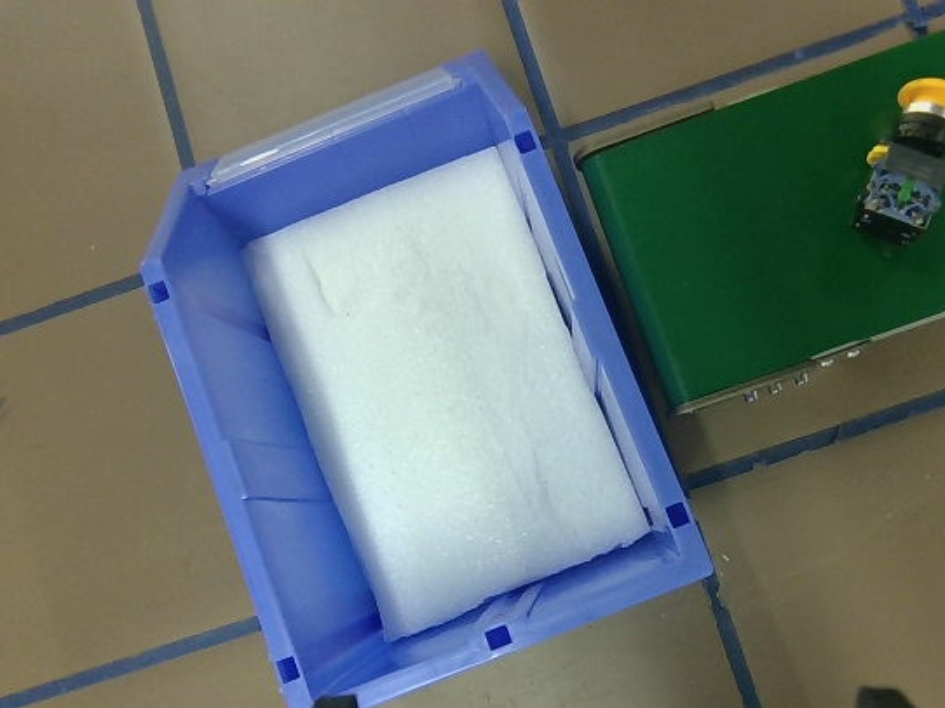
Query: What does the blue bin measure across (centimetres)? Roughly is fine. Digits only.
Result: 20
